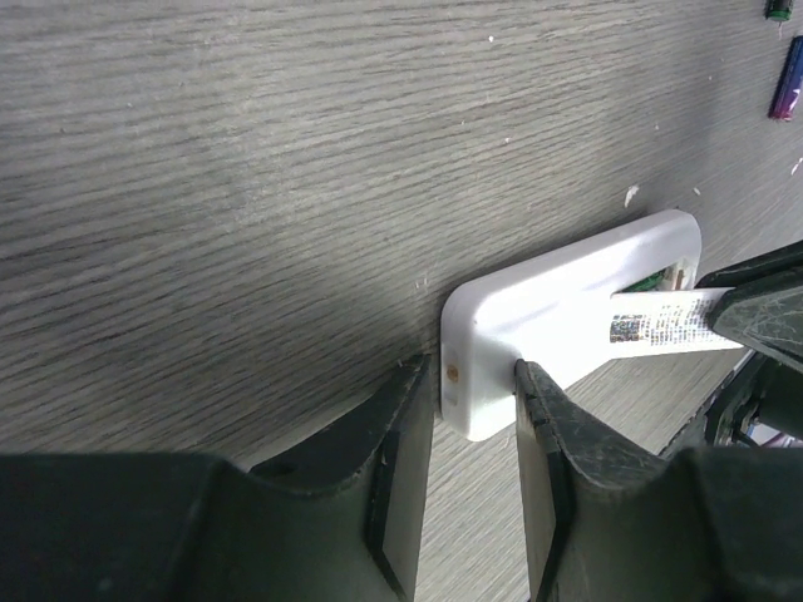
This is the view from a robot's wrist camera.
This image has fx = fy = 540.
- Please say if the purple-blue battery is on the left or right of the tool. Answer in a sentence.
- Relative to the end effector, the purple-blue battery falls on the right.
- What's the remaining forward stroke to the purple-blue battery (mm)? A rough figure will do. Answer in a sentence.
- Depth-wise, along the approach, the purple-blue battery lies in front of the fingers by 193 millimetres.
